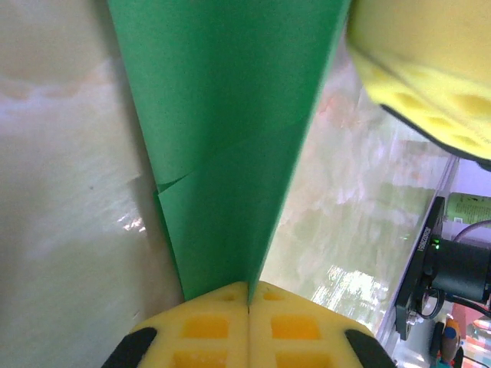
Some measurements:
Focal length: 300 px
Query: Where does the green sheet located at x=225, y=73 sit laterally compared with the fingertips? I need it in centimetres.
Result: Left by 0.5 centimetres.
Query: In the wrist camera's image, what's the vertical gap between the green sheet and the gripper's pointing direction? I need it in centimetres.
Result: Up by 6.3 centimetres.
